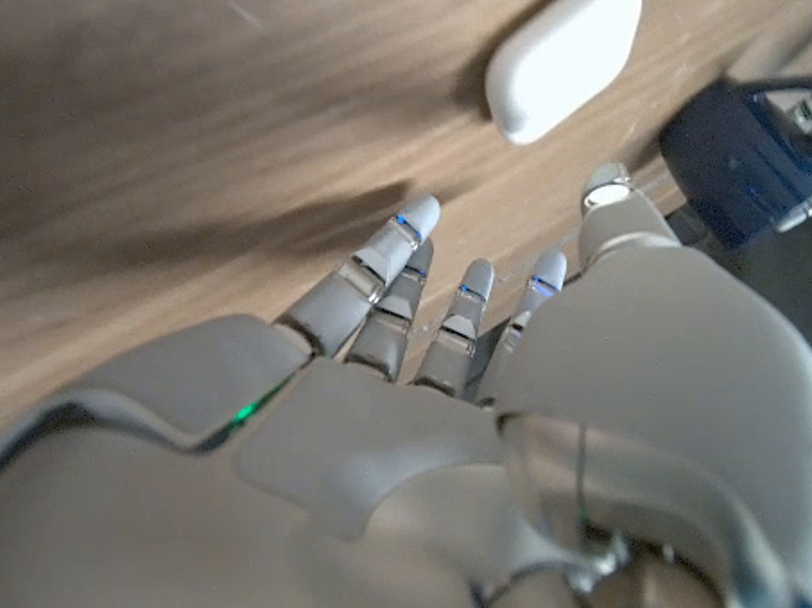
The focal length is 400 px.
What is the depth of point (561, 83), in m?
0.149
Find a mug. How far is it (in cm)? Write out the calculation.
Pixel: (751, 167)
Opposite edges: (731, 79), (811, 196)
Size in the image = sqrt((811 - 731)**2 + (196 - 79)**2) = 142 px
Physical size ~ 9.7 cm
Depth = focal length * physical size / size in the image = 400 * 9.7 / 142 = 27.3 cm
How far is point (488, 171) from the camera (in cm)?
21.2
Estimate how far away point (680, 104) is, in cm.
29.7
